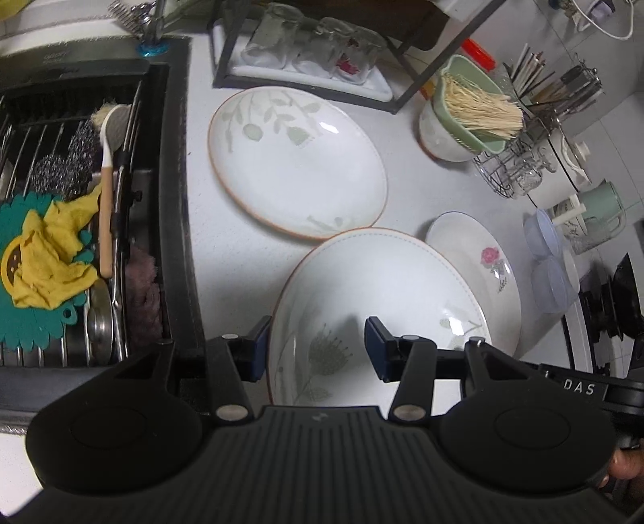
[INFO] camera depth of the spot at pixel (396, 254): 20 cm.
[INFO] dist the spot at pixel (318, 40) to the spot at pixel (94, 250): 38 cm.
[INFO] spatial distance the spot at pixel (396, 254) to the spot at pixel (561, 357): 70 cm.
[INFO] point-to-point distance the spot at pixel (391, 211)–the spot at pixel (332, 276): 19 cm.
[INFO] depth diff the spot at pixel (561, 357) - the spot at pixel (318, 40): 20 cm.
